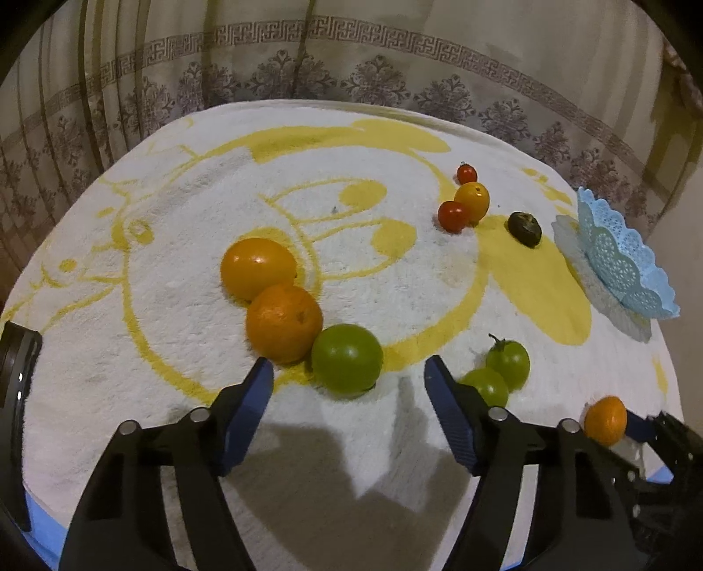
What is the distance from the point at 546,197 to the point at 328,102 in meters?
0.39

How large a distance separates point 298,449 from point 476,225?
9.47 inches

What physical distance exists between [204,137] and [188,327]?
28.3 centimetres

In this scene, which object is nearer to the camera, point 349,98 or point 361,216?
point 361,216

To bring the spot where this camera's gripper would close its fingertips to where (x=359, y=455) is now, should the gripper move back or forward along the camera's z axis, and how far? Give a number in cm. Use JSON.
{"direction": "back", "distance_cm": 2.0}

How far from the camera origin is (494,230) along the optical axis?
237 mm

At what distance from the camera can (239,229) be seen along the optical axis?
0.613ft

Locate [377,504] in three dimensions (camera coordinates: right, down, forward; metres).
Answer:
(0.013, 0.099, 0.096)

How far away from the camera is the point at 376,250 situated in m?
0.20

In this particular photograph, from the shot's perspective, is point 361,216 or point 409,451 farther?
point 361,216

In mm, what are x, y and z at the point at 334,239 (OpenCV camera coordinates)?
(-10, -36, 195)

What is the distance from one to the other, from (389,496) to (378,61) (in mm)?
611

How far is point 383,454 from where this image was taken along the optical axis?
0.366 ft

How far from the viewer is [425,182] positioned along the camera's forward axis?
0.892 ft

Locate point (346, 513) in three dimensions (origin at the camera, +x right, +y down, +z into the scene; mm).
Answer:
(-1, 102, 91)

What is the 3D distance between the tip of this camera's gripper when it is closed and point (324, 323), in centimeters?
3.0

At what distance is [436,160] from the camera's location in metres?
0.31

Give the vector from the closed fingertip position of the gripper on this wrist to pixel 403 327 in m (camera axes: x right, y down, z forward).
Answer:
(0.033, -0.012, 0.027)

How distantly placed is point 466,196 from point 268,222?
170 mm

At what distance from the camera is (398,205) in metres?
0.24

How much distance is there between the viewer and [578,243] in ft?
0.82

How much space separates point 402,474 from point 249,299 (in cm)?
12.3

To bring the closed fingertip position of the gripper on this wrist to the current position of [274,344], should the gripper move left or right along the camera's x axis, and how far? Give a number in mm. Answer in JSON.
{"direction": "left", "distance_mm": 33}

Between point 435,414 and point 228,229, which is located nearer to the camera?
point 435,414

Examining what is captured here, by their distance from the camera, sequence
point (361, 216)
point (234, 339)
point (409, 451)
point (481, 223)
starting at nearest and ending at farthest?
1. point (409, 451)
2. point (234, 339)
3. point (361, 216)
4. point (481, 223)

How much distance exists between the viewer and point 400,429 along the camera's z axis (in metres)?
0.12

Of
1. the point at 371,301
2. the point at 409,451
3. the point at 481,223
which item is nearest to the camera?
the point at 409,451
